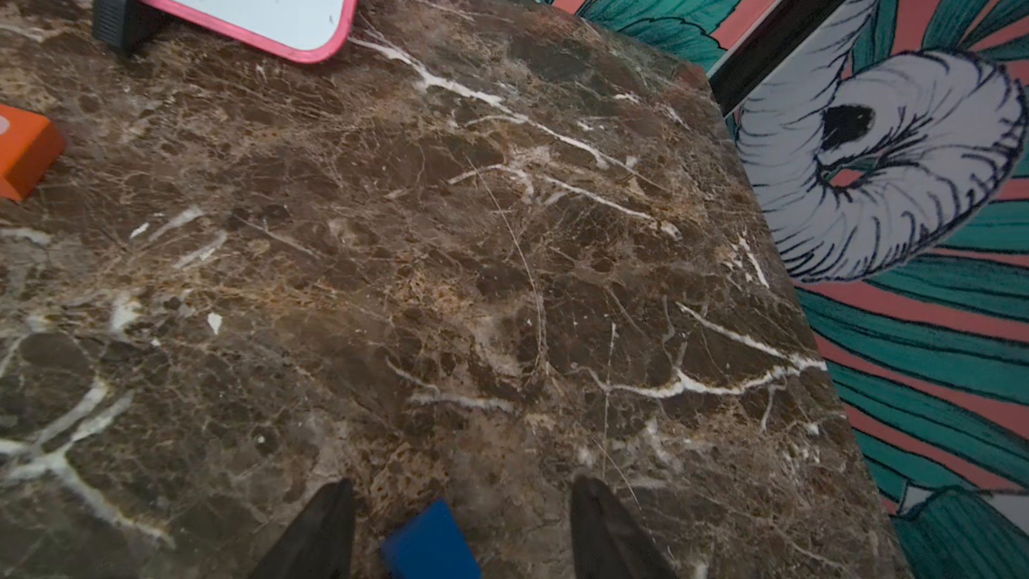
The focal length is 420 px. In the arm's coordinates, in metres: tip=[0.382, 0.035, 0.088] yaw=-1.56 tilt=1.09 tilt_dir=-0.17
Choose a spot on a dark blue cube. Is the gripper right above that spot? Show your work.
Dark blue cube: at (433, 549)
Spot straight below the gripper: (394, 528)
Gap right in the image ≈ 0.013 m
Gap up in the image ≈ -0.006 m
Image right, in the arm's axes = (cos(yaw), sin(yaw)) = (cos(-1.56), sin(-1.56)) = (0.011, -1.000)
Image up, in the arm's axes = (-sin(yaw), cos(yaw)) = (1.000, 0.011)
Move = gap right · image right + gap up · image up = 0.013 · (0.011, -1.000) + (-0.006) · (1.000, 0.011) = (-0.006, -0.013) m
New position = tip + move = (0.382, 0.035) + (-0.006, -0.013) = (0.376, 0.022) m
Length of the move = √((-0.006)² + (-0.013)²) = 0.014 m
Lined up (within 0.02 m)? 0.014 < 0.02, so yes
